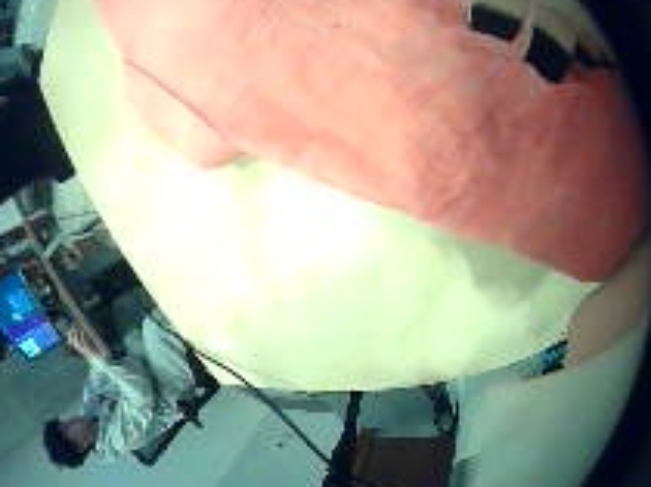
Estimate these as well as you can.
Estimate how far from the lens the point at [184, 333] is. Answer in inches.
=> That's 13 inches.
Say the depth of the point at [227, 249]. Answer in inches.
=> That's 8 inches.
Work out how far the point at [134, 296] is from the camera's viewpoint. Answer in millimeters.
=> The depth is 976 millimeters.
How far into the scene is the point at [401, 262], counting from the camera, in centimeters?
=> Roughly 17 centimeters from the viewpoint.
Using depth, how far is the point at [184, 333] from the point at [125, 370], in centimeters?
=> About 80 centimeters.
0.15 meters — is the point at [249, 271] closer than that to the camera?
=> no
